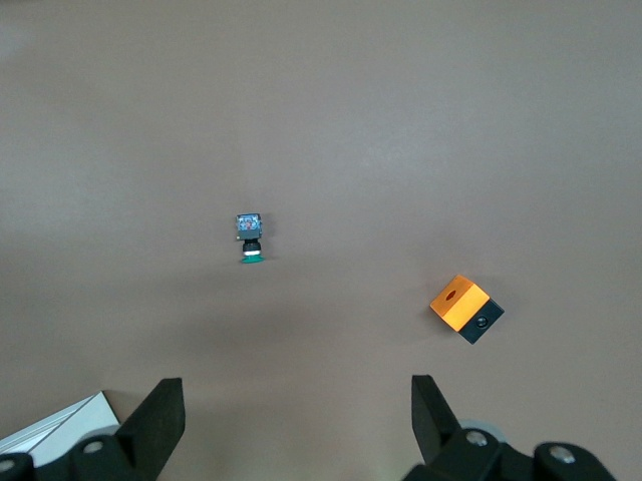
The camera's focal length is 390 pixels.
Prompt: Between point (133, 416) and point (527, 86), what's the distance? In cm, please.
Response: 69.0 centimetres

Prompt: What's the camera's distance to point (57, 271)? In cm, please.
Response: 65.3 centimetres

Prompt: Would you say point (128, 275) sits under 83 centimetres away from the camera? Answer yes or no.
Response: yes

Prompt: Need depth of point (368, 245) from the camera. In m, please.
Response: 0.642 metres

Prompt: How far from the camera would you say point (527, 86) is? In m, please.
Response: 0.609 metres

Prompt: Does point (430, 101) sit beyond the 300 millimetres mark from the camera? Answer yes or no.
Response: yes

